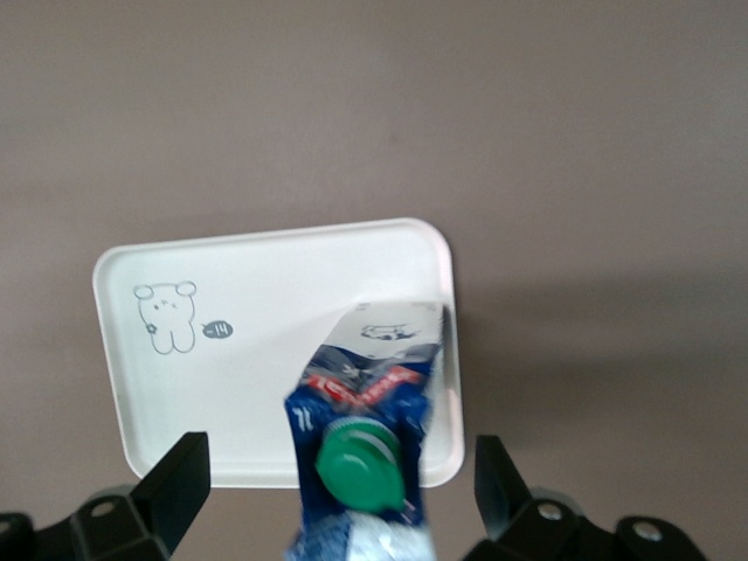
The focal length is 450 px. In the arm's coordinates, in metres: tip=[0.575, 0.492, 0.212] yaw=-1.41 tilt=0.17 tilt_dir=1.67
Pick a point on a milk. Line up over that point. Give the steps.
Milk: at (372, 392)
Where the gripper would land: (347, 446)
Gap right in the image ≈ 0.005 m
Gap up in the image ≈ 0.011 m
Image right, in the arm's axes = (cos(yaw), sin(yaw)) = (cos(-1.41), sin(-1.41)) = (0.160, -0.987)
Image up, in the arm's axes = (-sin(yaw), cos(yaw)) = (0.987, 0.160)
Move = gap right × image right + gap up × image up = 0.005 × (0.160, -0.987) + 0.011 × (0.987, 0.160) = (0.012, -0.003) m
New position = tip + move = (0.575, 0.492) + (0.012, -0.003) = (0.587, 0.489) m
Distance to move = √(0.012² + (-0.003)²) = 0.012 m
Lined up before the move (within 0.02 m)? 0.012 < 0.02, so yes
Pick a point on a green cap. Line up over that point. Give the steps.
Green cap: at (360, 469)
Where the gripper would land: (347, 446)
Gap right in the image ≈ 0.005 m
Gap up in the image ≈ -0.006 m
Image right, in the arm's axes = (cos(yaw), sin(yaw)) = (cos(-1.41), sin(-1.41)) = (0.160, -0.987)
Image up, in the arm's axes = (-sin(yaw), cos(yaw)) = (0.987, 0.160)
Move = gap right × image right + gap up × image up = 0.005 × (0.160, -0.987) + (-0.006) × (0.987, 0.160) = (-0.005, -0.006) m
New position = tip + move = (0.575, 0.492) + (-0.005, -0.006) = (0.570, 0.486) m
Distance to move = √((-0.005)² + (-0.006)²) = 0.008 m
Lined up before the move (within 0.02 m)? 0.008 < 0.02, so yes
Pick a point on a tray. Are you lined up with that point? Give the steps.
Tray: at (234, 386)
Where the gripper would land: (347, 446)
Gap right in the image ≈ -0.146 m
Gap up in the image ≈ -0.051 m (measured in the arm's xy plane; from this camera angle, the point appears above the landing spot)
Image right, in the arm's axes = (cos(yaw), sin(yaw)) = (cos(-1.41), sin(-1.41)) = (0.160, -0.987)
Image up, in the arm's axes = (-sin(yaw), cos(yaw)) = (0.987, 0.160)
Move = gap right × image right + gap up × image up = -0.146 × (0.160, -0.987) + (-0.051) × (0.987, 0.160) = (-0.074, 0.136) m
New position = tip + move = (0.575, 0.492) + (-0.074, 0.136) = (0.501, 0.628) m
Distance to move = √((-0.074)² + 0.136²) = 0.155 m
Lined up (within 0.02 m)? 0.155 ≥ 0.02, so no
